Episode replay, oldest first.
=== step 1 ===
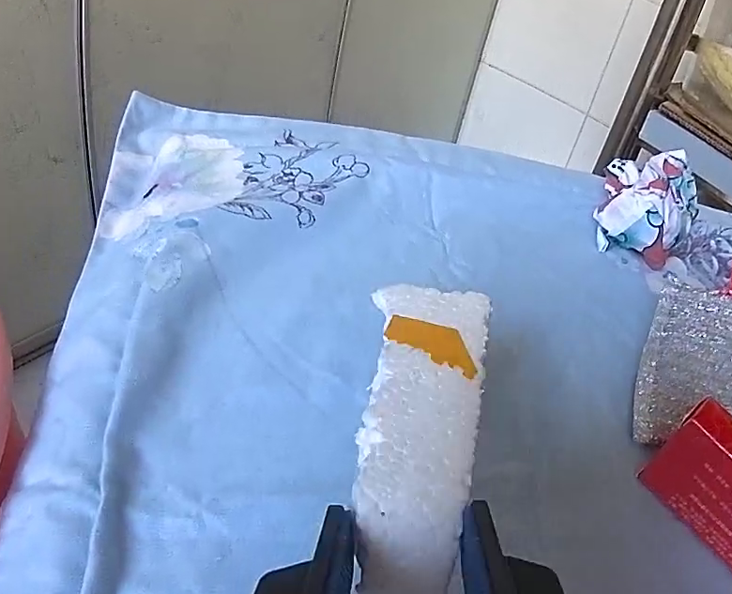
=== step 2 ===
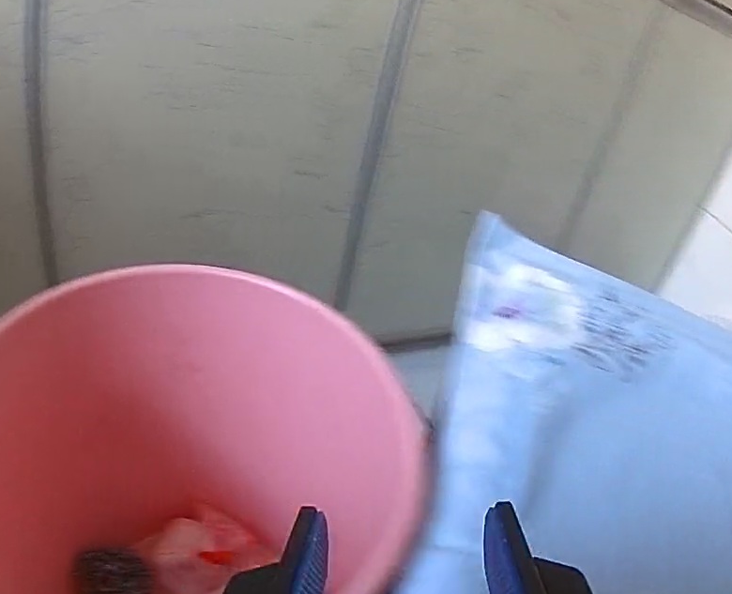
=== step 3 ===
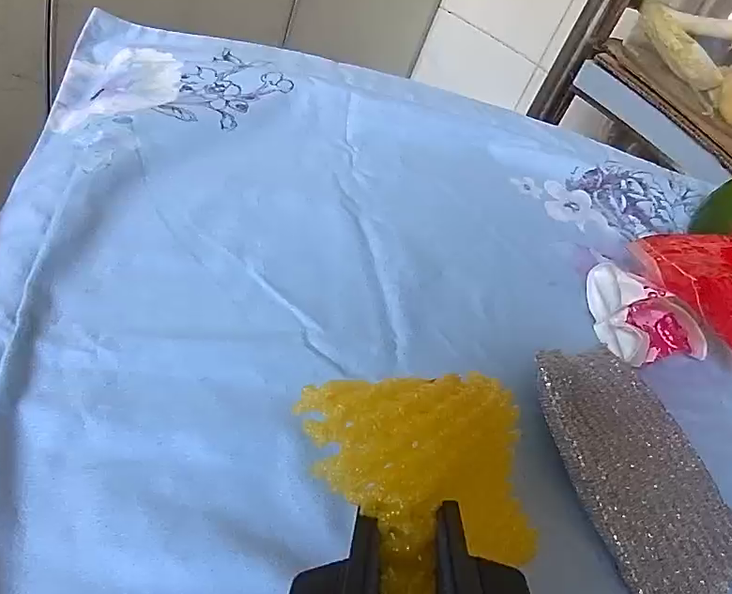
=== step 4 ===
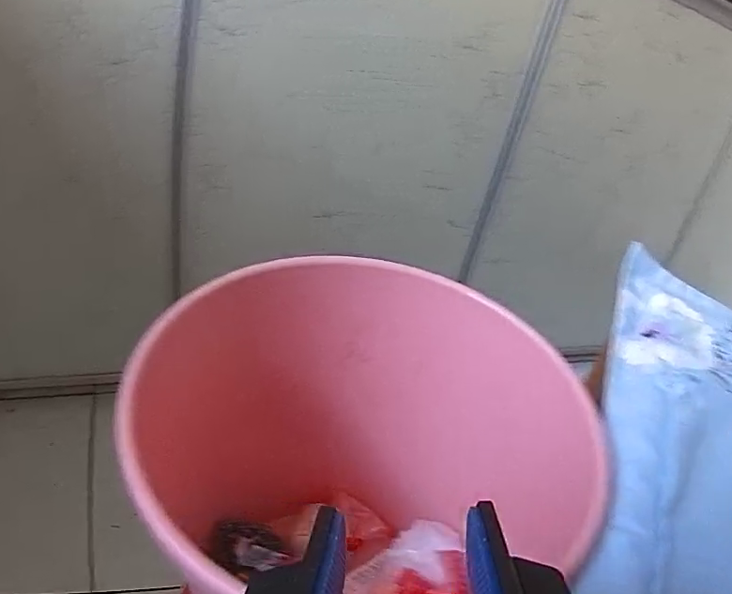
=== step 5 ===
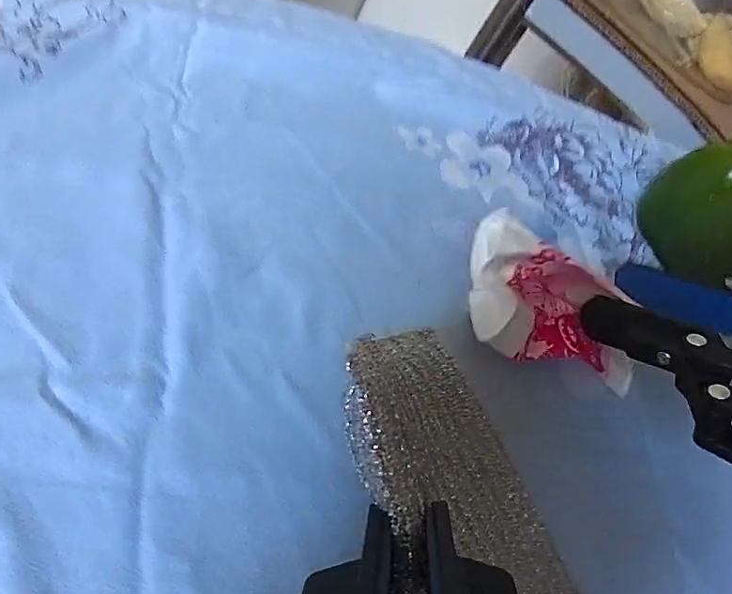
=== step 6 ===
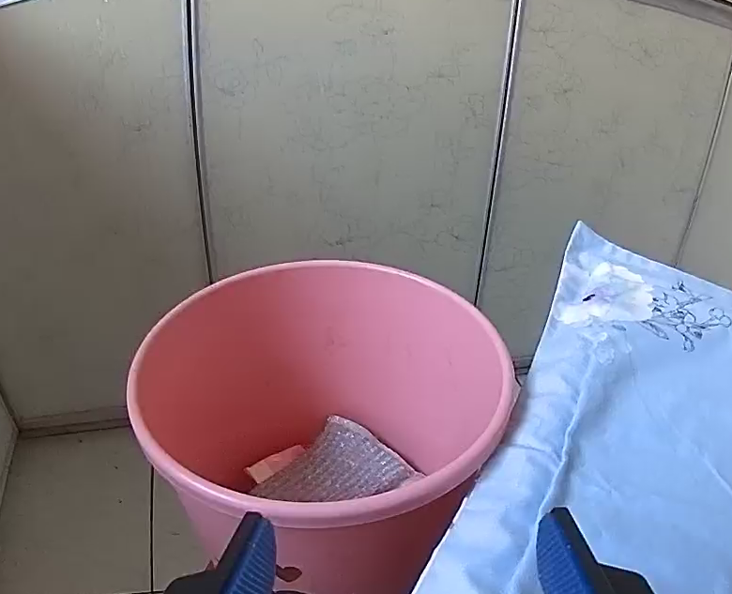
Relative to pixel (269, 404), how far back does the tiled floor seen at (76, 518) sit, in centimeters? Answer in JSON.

{"estimate_cm": 28.8}

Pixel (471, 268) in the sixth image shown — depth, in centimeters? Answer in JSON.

{"estimate_cm": 85.8}

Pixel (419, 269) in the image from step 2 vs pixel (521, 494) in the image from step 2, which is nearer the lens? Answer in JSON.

{"estimate": "pixel (521, 494) in the image from step 2"}

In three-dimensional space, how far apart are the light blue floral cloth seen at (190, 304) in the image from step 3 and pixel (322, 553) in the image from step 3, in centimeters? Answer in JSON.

{"estimate_cm": 10.5}

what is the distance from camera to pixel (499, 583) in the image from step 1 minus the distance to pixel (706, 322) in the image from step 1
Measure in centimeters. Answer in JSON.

{"estimate_cm": -14.3}

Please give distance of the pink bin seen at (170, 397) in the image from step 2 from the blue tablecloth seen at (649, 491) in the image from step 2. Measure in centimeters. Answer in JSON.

{"estimate_cm": 28.2}

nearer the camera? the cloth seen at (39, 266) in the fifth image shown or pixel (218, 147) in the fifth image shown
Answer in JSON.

{"estimate": "cloth seen at (39, 266) in the fifth image shown"}

